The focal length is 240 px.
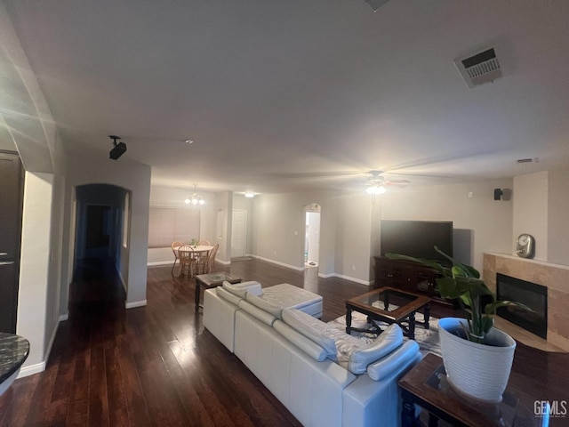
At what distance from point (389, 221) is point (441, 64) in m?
5.09

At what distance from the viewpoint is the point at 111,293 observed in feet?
16.6

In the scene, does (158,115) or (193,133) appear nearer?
(158,115)

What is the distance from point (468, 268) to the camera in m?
1.42

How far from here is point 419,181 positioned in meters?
5.07

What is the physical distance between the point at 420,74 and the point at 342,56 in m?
0.51

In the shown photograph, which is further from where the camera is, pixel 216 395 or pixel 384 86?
pixel 216 395

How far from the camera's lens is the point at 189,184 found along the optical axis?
682 centimetres

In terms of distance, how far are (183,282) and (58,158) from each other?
13.1 ft

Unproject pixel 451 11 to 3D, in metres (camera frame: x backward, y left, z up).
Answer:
(-0.98, -0.69, 0.83)

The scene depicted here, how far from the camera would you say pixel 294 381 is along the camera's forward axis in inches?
79.2

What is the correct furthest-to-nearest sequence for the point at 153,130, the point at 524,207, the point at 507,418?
the point at 524,207
the point at 153,130
the point at 507,418

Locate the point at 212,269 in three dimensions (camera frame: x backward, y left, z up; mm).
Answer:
(-7500, 2258, -1781)

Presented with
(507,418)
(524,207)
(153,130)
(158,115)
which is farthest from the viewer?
(524,207)

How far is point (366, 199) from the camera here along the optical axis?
21.1 feet

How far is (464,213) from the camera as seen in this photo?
5078 mm

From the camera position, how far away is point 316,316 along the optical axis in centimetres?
391

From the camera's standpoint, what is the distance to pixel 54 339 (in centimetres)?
314

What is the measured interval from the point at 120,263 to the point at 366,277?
21.4 ft

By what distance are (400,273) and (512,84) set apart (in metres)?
4.83

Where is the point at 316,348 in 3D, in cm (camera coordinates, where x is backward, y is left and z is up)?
(-192, -26, -109)

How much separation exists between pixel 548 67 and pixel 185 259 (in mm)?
6972

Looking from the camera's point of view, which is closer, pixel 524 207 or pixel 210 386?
pixel 210 386
